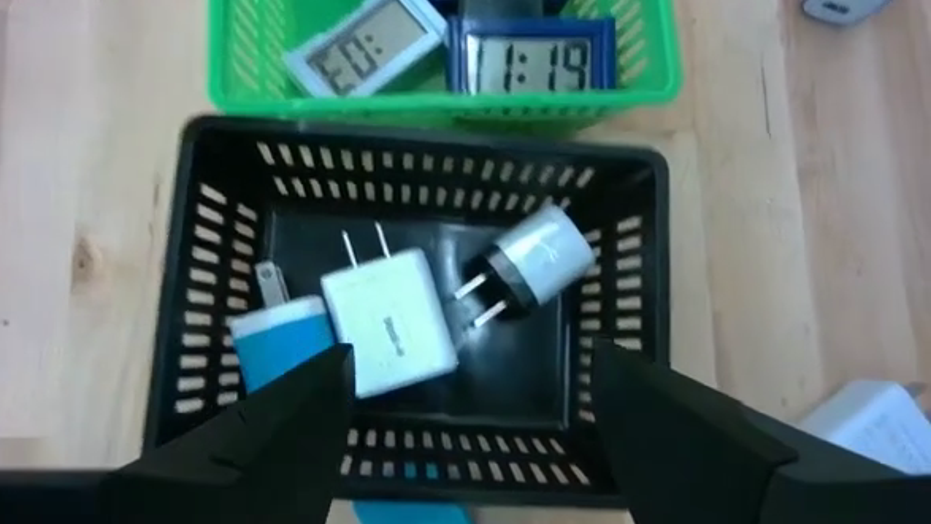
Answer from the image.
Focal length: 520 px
Which way could the white charger at (379, 292) slide in the image and risk hitting the white plug block at (869, 419), right or left? right
Seen from the camera, is the motion right or left when the hand shifts sideways from where the white charger at (379, 292) is to where the white plug block at (869, 419) is? right
After rotating the image 180 degrees, would the white charger at (379, 292) be shown lower than the white plug block at (869, 419)? yes
